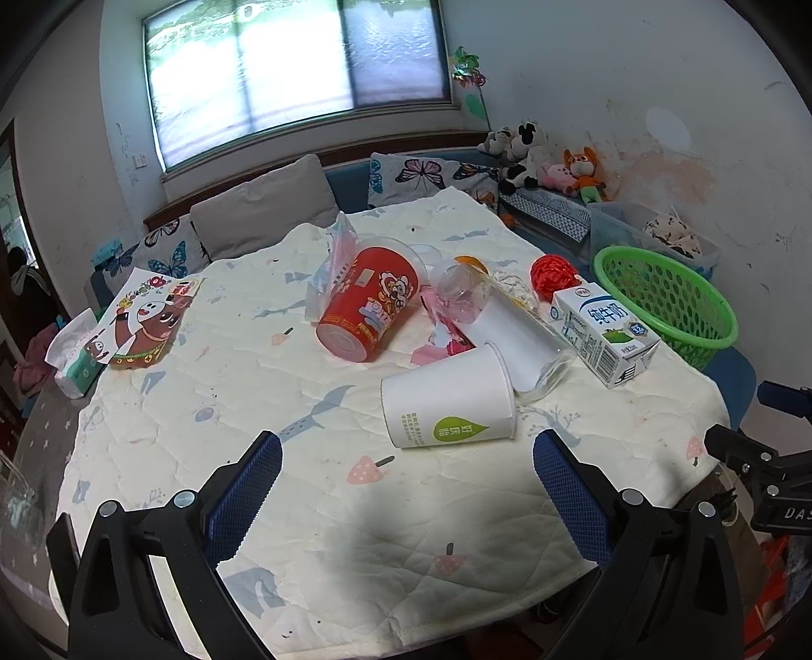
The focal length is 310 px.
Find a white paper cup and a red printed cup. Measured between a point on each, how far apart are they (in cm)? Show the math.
White paper cup: pixel (458, 397), depth ≈ 19.1 cm
Red printed cup: pixel (387, 271), depth ≈ 30.1 cm
Gap across the image ≈ 11.7 cm
Depth gap = 30.1 − 19.1 = 11.0 cm
Total distance = √(gap across the image² + depth gap²) = √(11.7² + 11.0²) = 16.1 cm
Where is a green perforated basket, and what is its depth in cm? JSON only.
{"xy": [672, 299], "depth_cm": 42.2}
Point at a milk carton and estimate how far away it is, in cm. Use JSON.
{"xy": [615, 344], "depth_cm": 22.1}
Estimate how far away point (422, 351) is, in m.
0.264
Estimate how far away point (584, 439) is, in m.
0.209
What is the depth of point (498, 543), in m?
0.163
